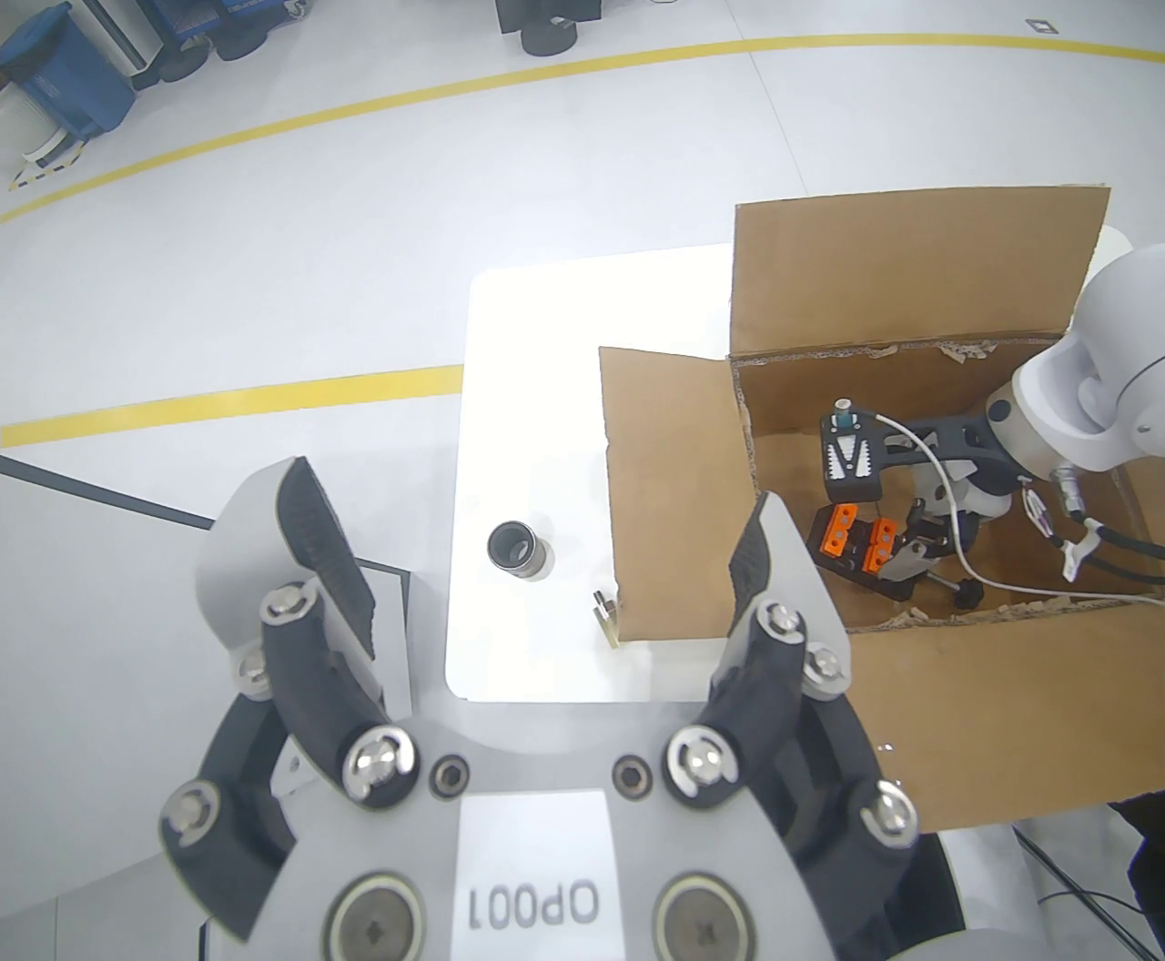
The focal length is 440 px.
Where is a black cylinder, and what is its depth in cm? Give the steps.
Position in the image: (518, 549)
Endpoints: (504, 569), (536, 534)
Span in the image = √((536 - 504)² + (569 - 534)²) = 47 px
Physical span ≈ 4.7 cm
Depth = focal length · physical span / span in the image = 440 · 4.7 / 47 = 44.0 cm
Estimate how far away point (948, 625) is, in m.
0.286
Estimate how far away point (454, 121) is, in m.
1.749
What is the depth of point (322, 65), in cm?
205.2
